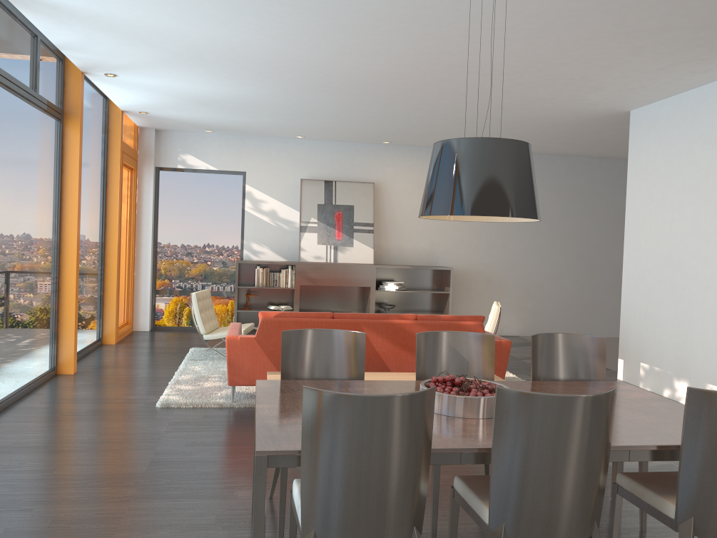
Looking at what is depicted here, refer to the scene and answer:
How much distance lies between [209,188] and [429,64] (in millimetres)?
5316

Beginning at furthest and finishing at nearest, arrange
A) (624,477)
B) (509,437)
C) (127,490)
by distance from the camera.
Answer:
(127,490) → (624,477) → (509,437)

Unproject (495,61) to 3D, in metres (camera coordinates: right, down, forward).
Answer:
(1.22, -1.85, 5.62)

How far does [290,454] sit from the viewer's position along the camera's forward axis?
2.29 m

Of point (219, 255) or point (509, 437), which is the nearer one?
point (509, 437)

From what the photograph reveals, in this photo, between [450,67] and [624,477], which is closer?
[624,477]

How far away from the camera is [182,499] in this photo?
355cm

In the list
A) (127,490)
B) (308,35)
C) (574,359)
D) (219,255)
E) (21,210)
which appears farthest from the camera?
(219,255)

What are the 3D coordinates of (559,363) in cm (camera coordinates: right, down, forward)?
(123, 58, 387)

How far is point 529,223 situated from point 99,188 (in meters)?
6.88

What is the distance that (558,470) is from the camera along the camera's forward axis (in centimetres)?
225

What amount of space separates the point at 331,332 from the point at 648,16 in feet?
10.4

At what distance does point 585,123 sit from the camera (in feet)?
26.9

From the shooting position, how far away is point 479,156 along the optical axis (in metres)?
2.74

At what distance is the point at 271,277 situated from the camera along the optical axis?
383 inches

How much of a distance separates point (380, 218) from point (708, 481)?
832 centimetres

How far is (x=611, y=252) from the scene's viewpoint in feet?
36.7

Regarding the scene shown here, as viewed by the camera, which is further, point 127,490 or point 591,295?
point 591,295

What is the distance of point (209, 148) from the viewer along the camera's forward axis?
32.9 ft

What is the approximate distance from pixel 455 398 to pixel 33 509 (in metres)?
2.32

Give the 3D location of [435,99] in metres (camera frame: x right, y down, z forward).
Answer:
(0.88, -1.92, 7.17)

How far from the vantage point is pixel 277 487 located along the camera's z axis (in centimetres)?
377

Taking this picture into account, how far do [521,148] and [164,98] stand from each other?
5944mm
